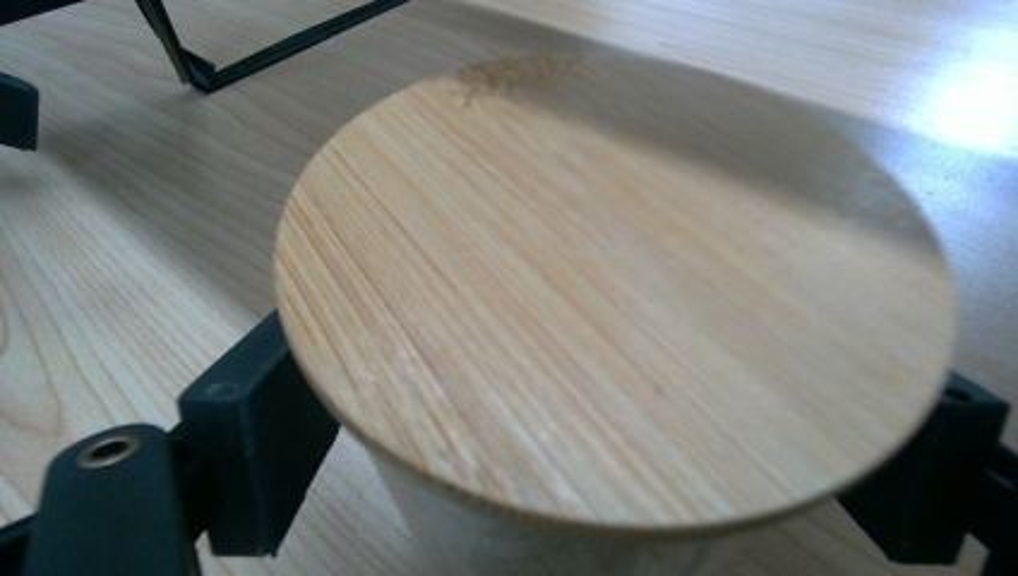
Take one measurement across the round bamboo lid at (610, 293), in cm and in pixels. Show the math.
Actual size ≈ 5.8 cm
Endpoints: (276, 274), (954, 314)
Size in the image = √((954 − 276)² + (314 − 274)²) = 679 px
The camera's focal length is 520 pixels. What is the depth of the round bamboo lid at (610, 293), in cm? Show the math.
Distance = focal length × actual size ÷ size in the image = 520 × 5.8 ÷ 679 = 4.4 cm
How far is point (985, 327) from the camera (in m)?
0.149
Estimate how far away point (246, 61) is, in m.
0.260
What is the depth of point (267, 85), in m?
0.250
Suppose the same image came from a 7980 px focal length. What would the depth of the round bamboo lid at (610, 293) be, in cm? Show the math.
Distance = focal length × actual size ÷ size in the image = 7980 × 5.8 ÷ 679 = 68.2 cm
